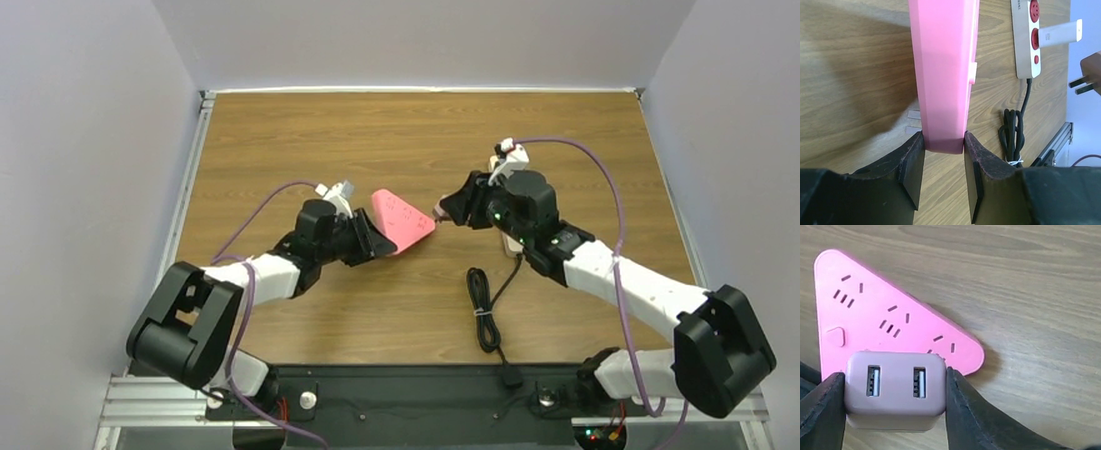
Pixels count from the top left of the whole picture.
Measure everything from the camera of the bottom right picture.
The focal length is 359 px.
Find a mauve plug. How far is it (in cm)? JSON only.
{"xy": [895, 397], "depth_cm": 13.4}
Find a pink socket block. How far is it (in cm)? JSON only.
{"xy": [881, 318], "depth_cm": 26.0}
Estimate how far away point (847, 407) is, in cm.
13.4
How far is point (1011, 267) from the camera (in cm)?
31.0
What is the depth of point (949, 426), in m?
0.130
